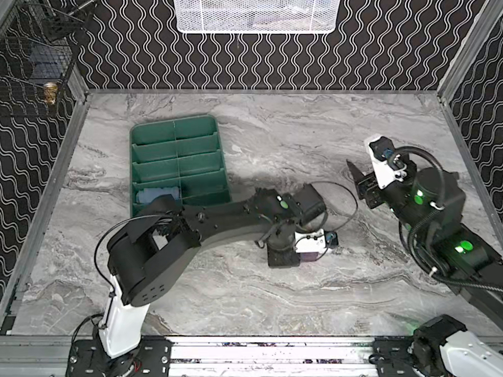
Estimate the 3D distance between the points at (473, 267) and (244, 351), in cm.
47.7
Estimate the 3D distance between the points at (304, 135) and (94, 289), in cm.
67.5
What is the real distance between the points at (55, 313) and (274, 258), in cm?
48.5
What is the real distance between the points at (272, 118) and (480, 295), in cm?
74.0
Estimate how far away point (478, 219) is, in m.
0.95
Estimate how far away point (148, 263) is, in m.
0.49
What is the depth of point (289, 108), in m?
1.20
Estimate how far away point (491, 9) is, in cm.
100.0
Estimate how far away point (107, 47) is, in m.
1.15
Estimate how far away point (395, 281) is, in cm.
86.0
